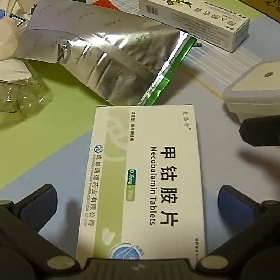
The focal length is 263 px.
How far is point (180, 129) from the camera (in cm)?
17.4
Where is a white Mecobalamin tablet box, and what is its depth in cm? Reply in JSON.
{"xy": [147, 167], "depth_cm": 16.0}
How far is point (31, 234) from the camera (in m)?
0.07
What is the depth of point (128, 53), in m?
0.20
